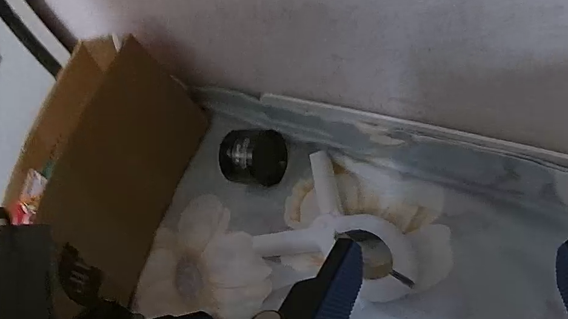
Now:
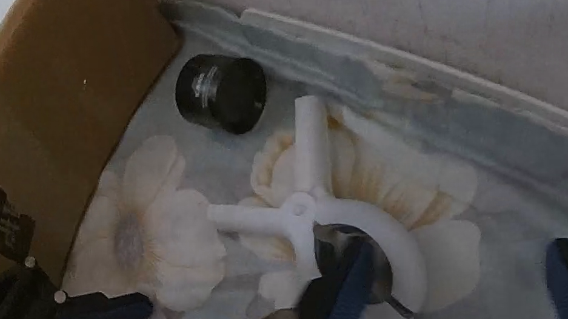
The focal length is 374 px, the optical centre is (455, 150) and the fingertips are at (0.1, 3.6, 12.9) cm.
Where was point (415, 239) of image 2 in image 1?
[408, 239]
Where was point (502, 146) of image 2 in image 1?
[456, 165]
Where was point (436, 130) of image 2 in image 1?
[410, 164]
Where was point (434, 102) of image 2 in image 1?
[404, 145]
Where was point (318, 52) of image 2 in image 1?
[322, 121]
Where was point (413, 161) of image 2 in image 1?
[397, 188]
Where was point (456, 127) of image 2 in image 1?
[421, 160]
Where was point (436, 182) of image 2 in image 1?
[415, 200]
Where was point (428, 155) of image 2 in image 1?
[407, 182]
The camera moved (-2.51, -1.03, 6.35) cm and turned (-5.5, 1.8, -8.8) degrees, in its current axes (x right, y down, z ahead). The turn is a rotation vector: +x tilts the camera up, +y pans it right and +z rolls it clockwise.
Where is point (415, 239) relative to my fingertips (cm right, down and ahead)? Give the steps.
Same point in image 1: (408, 239)
Lens distortion: small
Corrected for the turn = (408, 239) rotated by (5.5, -1.8, 8.8) degrees = (387, 193)
Parallax in y = 193 - 239 = -46 px
Pixels from centre = 193 - 150 = 43 px
Depth = (focal length · move down - pixels from centre · move ahead) / parallax = (374 · (-1.03) - 43 · 6.35) / (-46) = (-385.22 - 273.05) / (-46) = -658.27 / (-46) = 14.3 cm
Right of the camera = (x - centre x) · depth / focal length = (415 - 455) · 14.3 / 374 = -1.5 cm
Down from the camera = (y - centre y) · depth / focal length = (239 - 150) · 14.3 / 374 = 3.4 cm
Offset = (right, down, depth) - fingertips = (-1.5, 3.4, 14.3) - (0.1, 3.6, 12.9) = (-1.6, -0.2, 1.4) cm
Is that point where the fingertips would close? maybe
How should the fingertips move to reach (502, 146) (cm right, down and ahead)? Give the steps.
Same point in image 1: (456, 165)
Lens distortion: small
Corrected for the turn = (456, 165) rotated by (5.5, -1.8, 8.8) degrees = (445, 128)
Parallax in x = 445 - 502 = -57 px
Pixels from centre = 445 - 455 = -10 px
Depth = (focal length · move right - pixels from centre · move ahead) / parallax = (374 · (-2.51) - (-10) · 6.35) / (-57) = (-938.74 - (-63.5)) / (-57) = -875.24 / (-57) = 15.4 cm
Right of the camera = (x - centre x) · depth / focal length = (502 - 455) · 15.4 / 374 = 1.9 cm
Down from the camera = (y - centre y) · depth / focal length = (146 - 150) · 15.4 / 374 = -0.2 cm
Offset = (right, down, depth) - fingertips = (1.9, -0.2, 15.4) - (0.1, 3.6, 12.9) = (1.8, -3.8, 2.5) cm
Is that point where the fingertips would close? no
